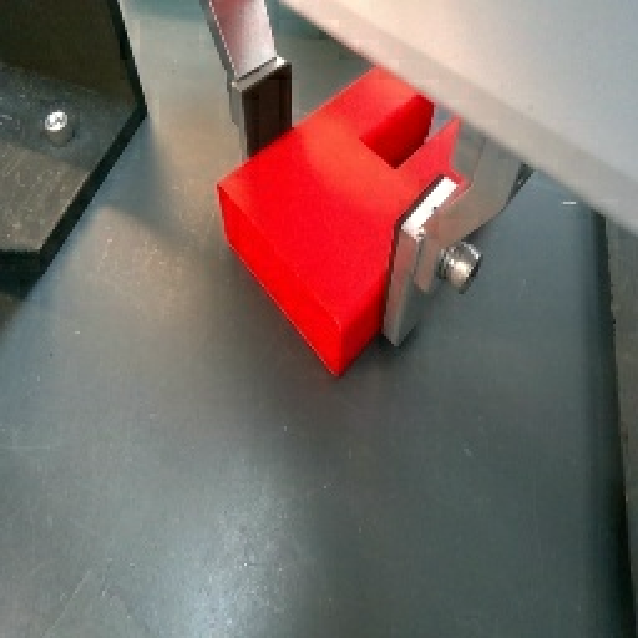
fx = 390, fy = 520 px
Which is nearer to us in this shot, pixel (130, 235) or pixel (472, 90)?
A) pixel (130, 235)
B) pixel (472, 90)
B) pixel (472, 90)
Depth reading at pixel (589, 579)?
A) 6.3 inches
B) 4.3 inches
B) 4.3 inches
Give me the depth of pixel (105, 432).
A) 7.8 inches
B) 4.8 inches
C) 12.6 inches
B) 4.8 inches
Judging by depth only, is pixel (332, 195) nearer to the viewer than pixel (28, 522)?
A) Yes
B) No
B) No
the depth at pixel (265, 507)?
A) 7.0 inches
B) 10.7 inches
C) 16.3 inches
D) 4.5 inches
D) 4.5 inches
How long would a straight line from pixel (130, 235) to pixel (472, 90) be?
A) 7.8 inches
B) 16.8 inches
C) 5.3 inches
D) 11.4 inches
C) 5.3 inches
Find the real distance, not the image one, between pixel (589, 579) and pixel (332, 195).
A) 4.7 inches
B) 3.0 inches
A) 4.7 inches
